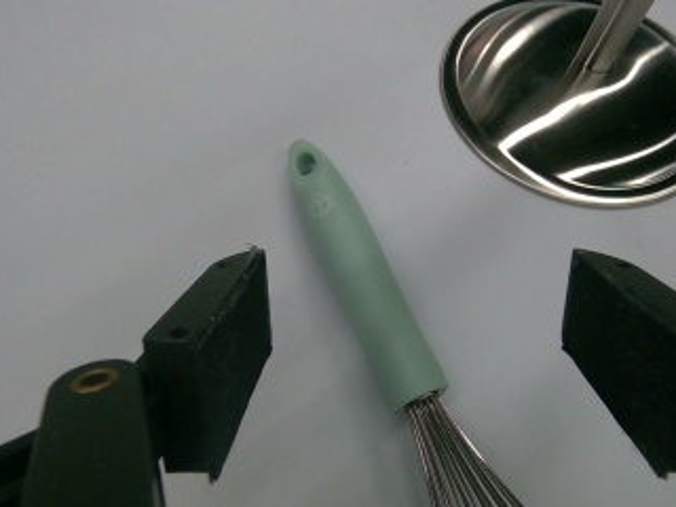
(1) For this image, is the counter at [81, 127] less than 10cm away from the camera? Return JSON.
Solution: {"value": false}
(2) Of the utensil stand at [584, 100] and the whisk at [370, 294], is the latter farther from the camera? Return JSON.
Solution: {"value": false}
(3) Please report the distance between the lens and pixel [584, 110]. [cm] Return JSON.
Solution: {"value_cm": 21.9}
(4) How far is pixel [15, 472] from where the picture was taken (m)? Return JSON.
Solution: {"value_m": 0.063}
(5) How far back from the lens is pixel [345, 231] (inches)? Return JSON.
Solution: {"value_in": 7.0}
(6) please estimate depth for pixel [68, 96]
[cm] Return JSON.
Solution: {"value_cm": 24.5}
